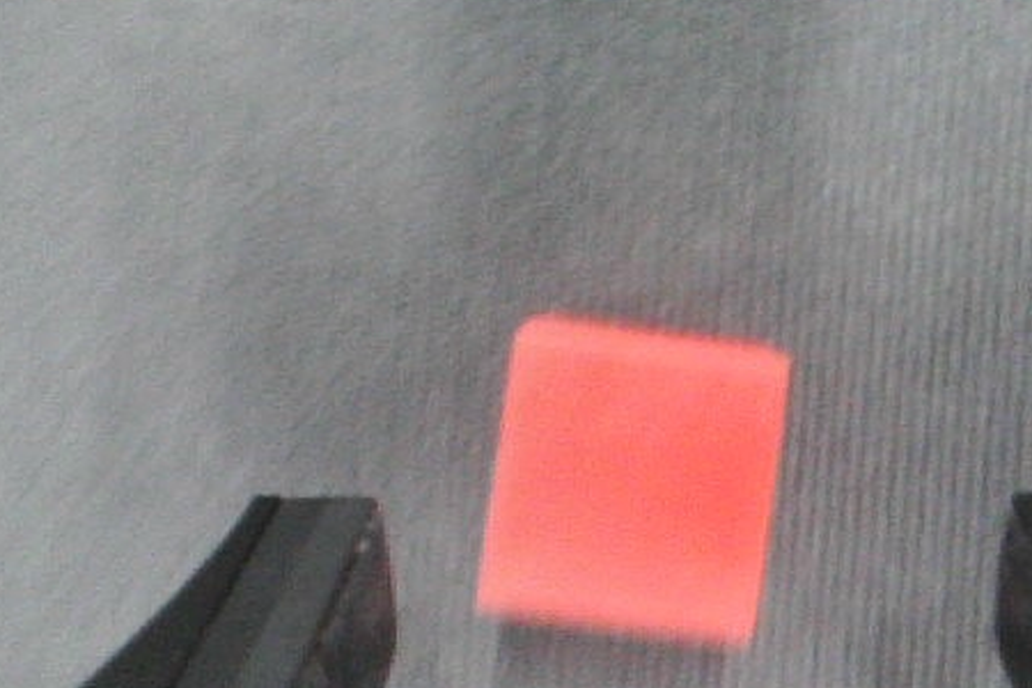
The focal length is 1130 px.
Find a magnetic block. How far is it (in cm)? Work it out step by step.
Location: (640, 434)
Edge pixels: (614, 632), (657, 330)
Apparent span = sqrt((657 - 614)^2 + (632 - 330)^2) = 305 px
Physical span: about 3.9 cm
Depth = focal length * physical span / apparent span = 1130 * 3.9 / 305 = 14.4 cm
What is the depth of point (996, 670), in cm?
17.1
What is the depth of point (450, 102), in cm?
17.7
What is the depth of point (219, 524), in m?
0.174
